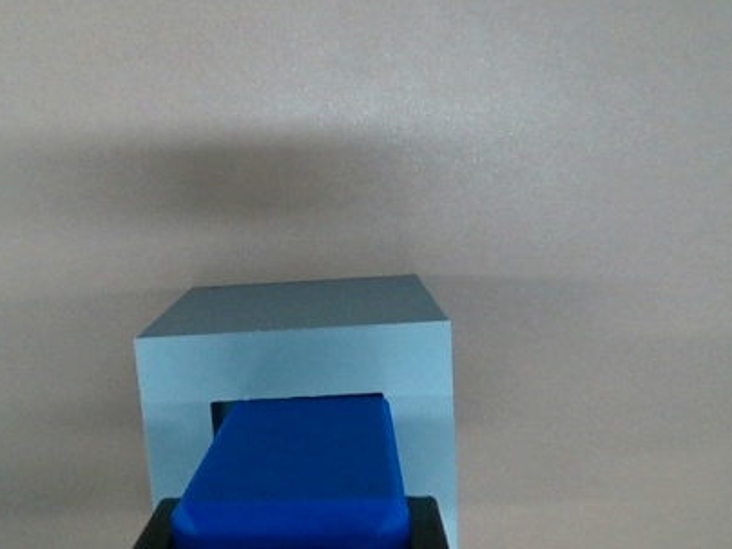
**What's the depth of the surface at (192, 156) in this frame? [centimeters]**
26.7 cm

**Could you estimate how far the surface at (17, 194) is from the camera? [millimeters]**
266 mm

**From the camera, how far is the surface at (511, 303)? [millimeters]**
280 mm

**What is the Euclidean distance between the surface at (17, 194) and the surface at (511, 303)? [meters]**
0.198 m

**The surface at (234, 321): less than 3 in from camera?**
No

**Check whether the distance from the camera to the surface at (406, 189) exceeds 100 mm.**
Yes

